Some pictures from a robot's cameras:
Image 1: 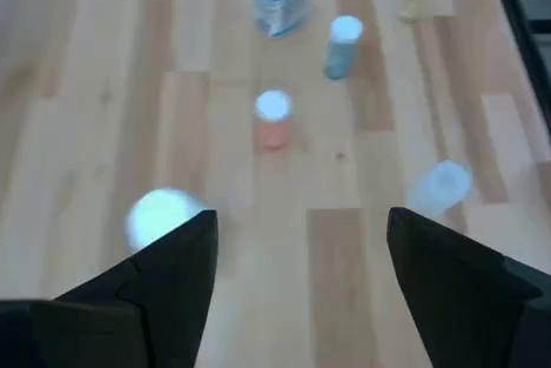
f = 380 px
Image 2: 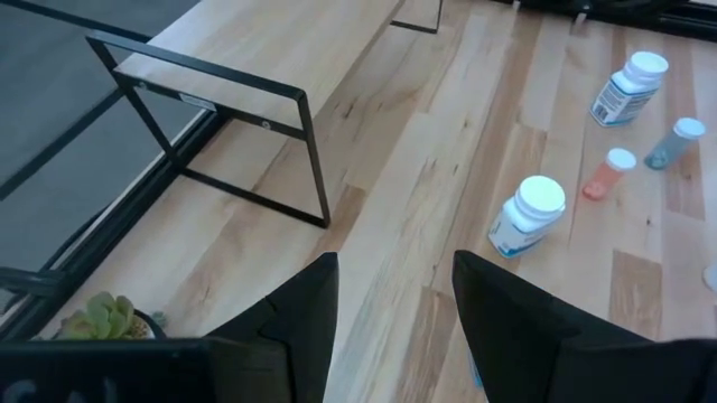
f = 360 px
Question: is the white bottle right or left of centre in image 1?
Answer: right

